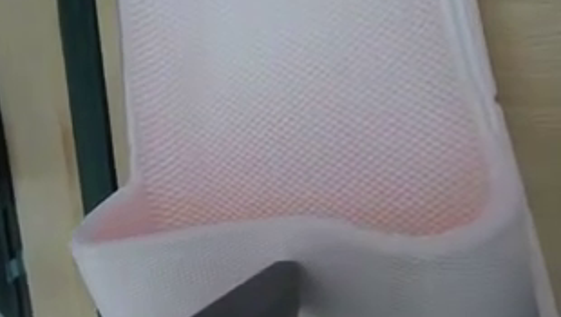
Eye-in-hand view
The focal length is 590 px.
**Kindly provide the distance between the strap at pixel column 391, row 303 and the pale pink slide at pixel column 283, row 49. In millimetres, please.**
60 mm

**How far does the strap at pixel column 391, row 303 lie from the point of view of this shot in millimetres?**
113 mm

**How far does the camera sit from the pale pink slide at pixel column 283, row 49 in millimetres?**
134 mm

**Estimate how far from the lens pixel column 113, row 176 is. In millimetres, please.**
154 mm

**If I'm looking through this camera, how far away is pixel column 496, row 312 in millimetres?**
108 mm

